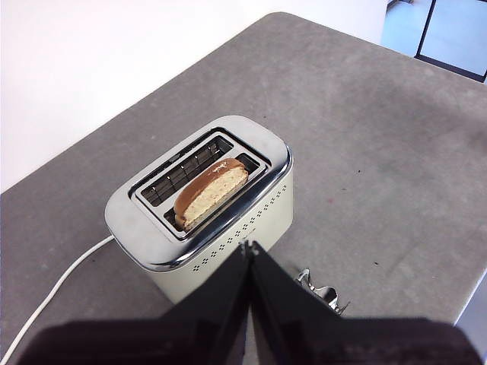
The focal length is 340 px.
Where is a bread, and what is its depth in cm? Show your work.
Location: (227, 175)
Opposite edges: (175, 220), (240, 162)
Size in the image = sqrt((240 - 175)**2 + (220 - 162)**2) = 87 px
Real size ~ 10.3 cm
Depth = focal length * real size / size in the image = 340 * 10.3 / 87 = 40.3 cm
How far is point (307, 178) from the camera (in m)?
0.67
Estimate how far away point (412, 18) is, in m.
2.39
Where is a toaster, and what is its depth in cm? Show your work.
Location: (178, 258)
Opposite edges: (133, 258), (290, 150)
Size in the image = sqrt((290 - 133)**2 + (258 - 150)**2) = 191 px
Real size ~ 24.5 cm
Depth = focal length * real size / size in the image = 340 * 24.5 / 191 = 43.6 cm
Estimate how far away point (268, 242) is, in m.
0.55
